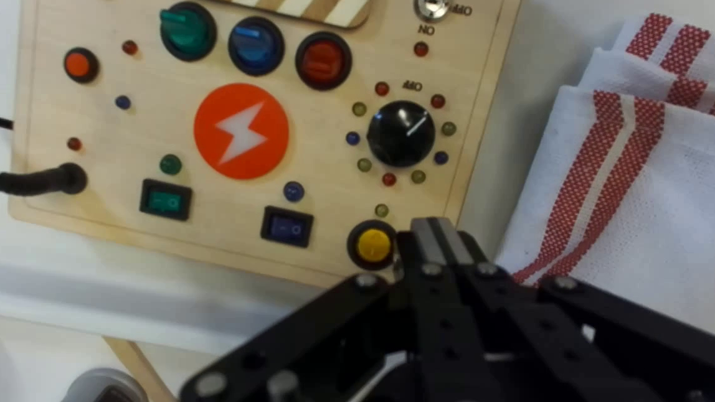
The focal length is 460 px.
in camera coordinates (x right, y up, z backward), what is the position of the black dial? use inches.
Answer: (0.9, 1.0, -7.0)
